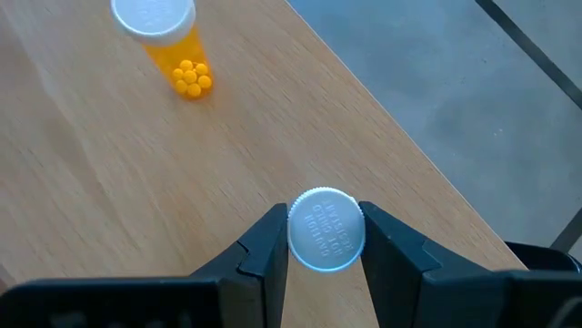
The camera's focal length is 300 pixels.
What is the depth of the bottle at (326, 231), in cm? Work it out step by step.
True size ≈ 2.7 cm
Edge pixels: (326, 187), (326, 271)
Apparent size = 271 - 187 = 84 px
Depth = focal length * true size / apparent size = 300 * 2.7 / 84 = 9.6 cm
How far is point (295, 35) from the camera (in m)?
0.169
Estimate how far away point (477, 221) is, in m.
0.165
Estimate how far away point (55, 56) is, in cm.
15.0
